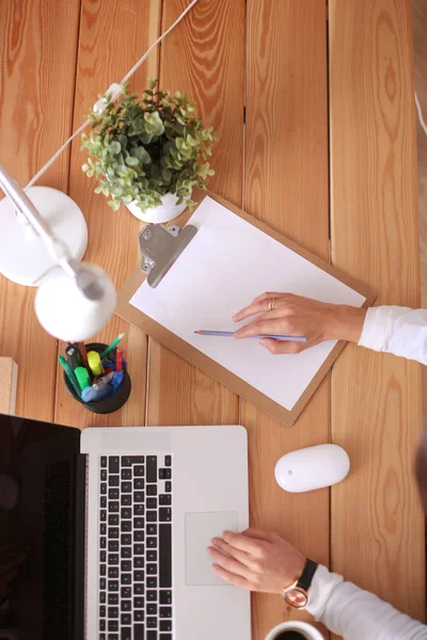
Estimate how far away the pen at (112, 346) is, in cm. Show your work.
Edge pixels: (125, 333), (100, 358)
Actual span across the line of sight ≈ 5.1 cm
Apparent span = √((125 − 100)² + (358 − 333)²) = 35 px
Focal length ≈ 570 px
Depth = focal length × actual span / apparent span = 570 × 5.1 / 35 = 83.1 cm
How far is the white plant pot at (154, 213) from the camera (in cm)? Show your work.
Edge pixels: (131, 214), (186, 201)
Actual span across the line of sight ≈ 8.9 cm
Apparent span = √((186 − 131)² + (214 − 201)²) = 57 px
Depth = focal length × actual span / apparent span = 570 × 8.9 / 57 = 89.0 cm
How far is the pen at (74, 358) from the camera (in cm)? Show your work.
Edge pixels: (70, 343), (77, 367)
Actual span across the line of sight ≈ 3.4 cm
Apparent span = √((77 − 70)² + (367 − 343)²) = 25 px
Depth = focal length × actual span / apparent span = 570 × 3.4 / 25 = 77.5 cm
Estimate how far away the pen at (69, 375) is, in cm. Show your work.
Edge pixels: (59, 355), (81, 393)
Actual span across the line of sight ≈ 6.3 cm
Apparent span = √((81 − 59)² + (393 − 355)²) = 44 px
Depth = focal length × actual span / apparent span = 570 × 6.3 / 44 = 81.6 cm
